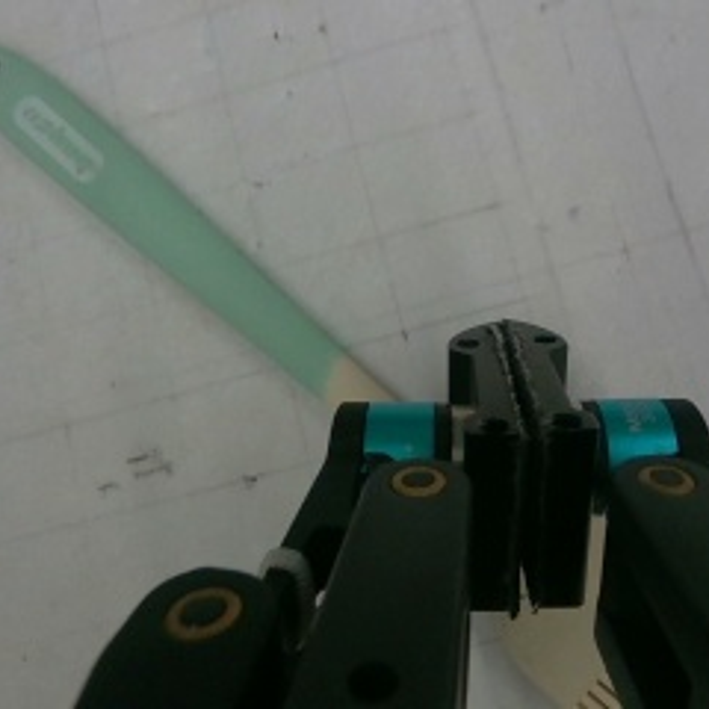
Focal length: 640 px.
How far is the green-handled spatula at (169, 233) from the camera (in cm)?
12.6
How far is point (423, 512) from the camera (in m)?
0.061
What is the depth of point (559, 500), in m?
0.072
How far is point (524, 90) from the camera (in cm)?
12.6
